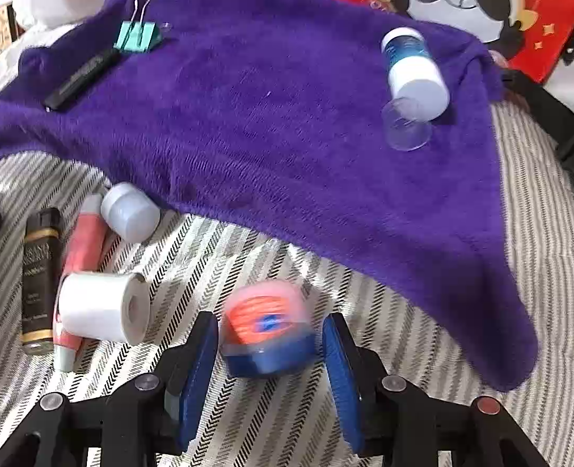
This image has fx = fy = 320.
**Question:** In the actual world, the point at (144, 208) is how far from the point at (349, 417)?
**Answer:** Around 4.6 in.

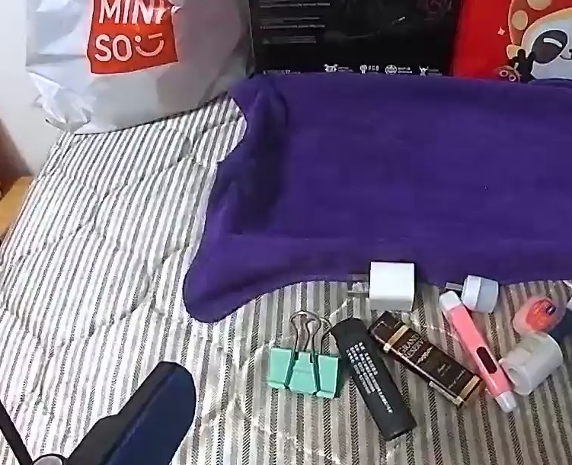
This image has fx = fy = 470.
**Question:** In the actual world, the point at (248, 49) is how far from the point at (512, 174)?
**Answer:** Around 11.9 in.

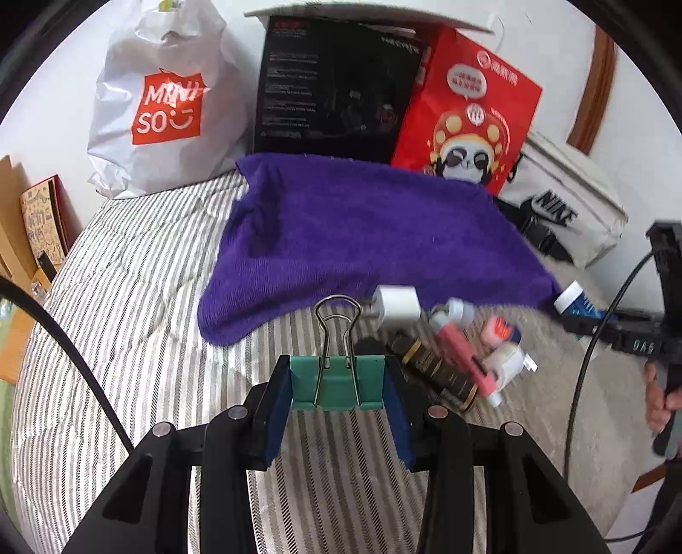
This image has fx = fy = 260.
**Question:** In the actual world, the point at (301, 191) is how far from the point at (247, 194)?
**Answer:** Around 3.6 in.

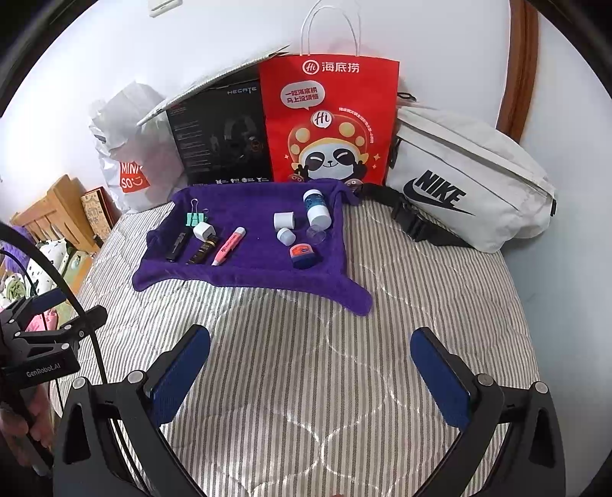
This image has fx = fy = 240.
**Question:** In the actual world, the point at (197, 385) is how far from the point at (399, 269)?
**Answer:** Around 13.1 in.

